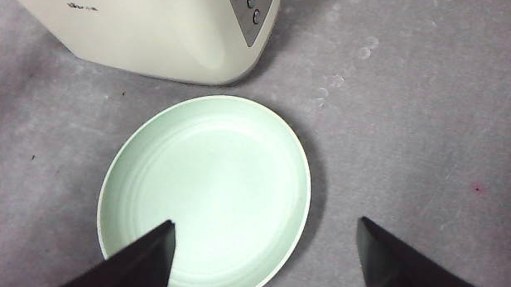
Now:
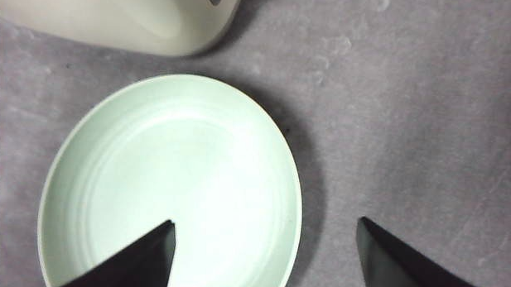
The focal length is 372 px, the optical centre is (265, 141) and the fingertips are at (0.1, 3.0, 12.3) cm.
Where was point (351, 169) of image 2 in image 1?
[345, 165]
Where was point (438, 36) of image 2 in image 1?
[405, 75]
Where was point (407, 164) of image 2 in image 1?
[386, 160]
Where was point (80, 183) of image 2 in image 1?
[132, 178]
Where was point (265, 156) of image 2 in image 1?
[282, 155]
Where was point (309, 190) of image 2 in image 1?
[314, 180]
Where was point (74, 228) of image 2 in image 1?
[124, 212]
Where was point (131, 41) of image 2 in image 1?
[181, 72]
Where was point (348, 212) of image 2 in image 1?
[344, 195]
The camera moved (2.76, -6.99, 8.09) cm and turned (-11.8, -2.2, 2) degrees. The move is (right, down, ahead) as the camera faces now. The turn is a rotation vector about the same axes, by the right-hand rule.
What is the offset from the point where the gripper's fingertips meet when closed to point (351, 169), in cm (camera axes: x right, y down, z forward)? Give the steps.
Match in image 1: (345, 165)
Lens distortion: small
Without the rotation = (345, 165) rotated by (11.8, 2.2, -2) degrees = (360, 85)
Parallax in y = 85 - 169 = -84 px
Pixels from centre = 85 - 141 = -56 px
Depth = (focal length * move down - pixels from centre * move ahead) / parallax = (372 * (-6.99) - (-56) * 8.09) / (-84) = (-2600.28 - (-453.04)) / (-84) = -2147.24 / (-84) = 25.6 cm
Right of the camera = (x - centre x) * depth / focal length = (351 - 265) * 25.6 / 372 = 5.9 cm
Down from the camera = (y - centre y) * depth / focal length = (169 - 141) * 25.6 / 372 = 1.9 cm
From the fingertips = (right, down, depth) - fingertips = (5.9, 1.9, 25.6) - (0.1, 3.0, 12.3) = (5.8, -1.1, 13.3) cm
Between the fingers? no
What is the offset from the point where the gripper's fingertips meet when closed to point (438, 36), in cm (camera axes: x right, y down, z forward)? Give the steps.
Match in image 1: (405, 75)
Lens distortion: small
Without the rotation = (405, 75) rotated by (11.8, 2.2, -2) degrees = (427, -16)
Parallax in y = -16 - 36 = -52 px
Pixels from centre = -16 - 141 = -157 px
Depth = (focal length * move down - pixels from centre * move ahead) / parallax = (372 * (-6.99) - (-157) * 8.09) / (-52) = (-2600.28 - (-1270.13)) / (-52) = -1330.15 / (-52) = 25.6 cm
Right of the camera: about 11.8 cm
Down from the camera: about -7.1 cm
From the fingertips = (right, down, depth) - fingertips = (11.8, -7.1, 25.6) - (0.1, 3.0, 12.3) = (11.7, -10.1, 13.3) cm
Between the fingers? no
